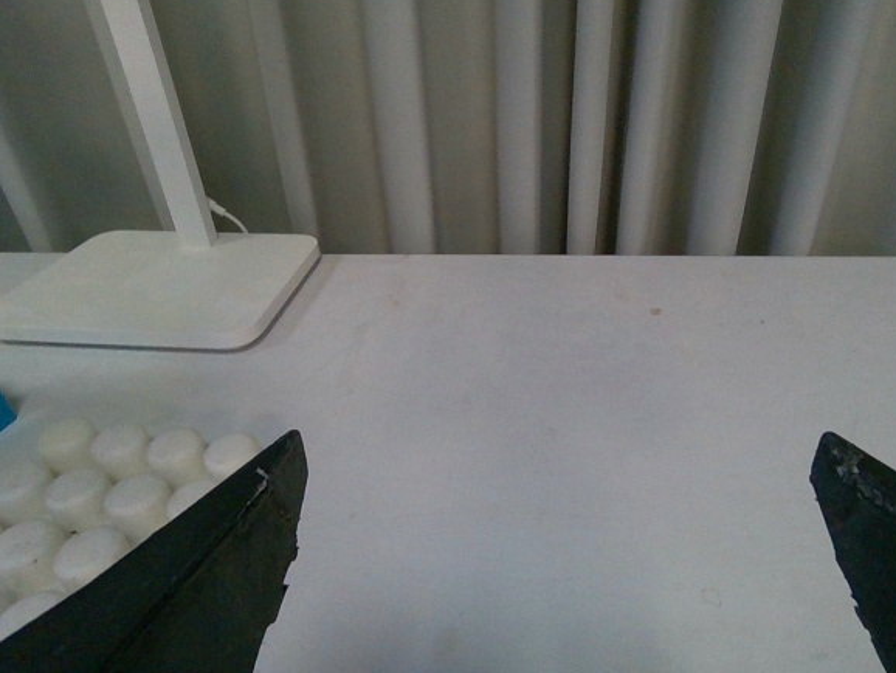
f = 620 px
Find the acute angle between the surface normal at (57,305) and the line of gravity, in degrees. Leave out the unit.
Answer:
3
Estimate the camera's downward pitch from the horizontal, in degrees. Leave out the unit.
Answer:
34
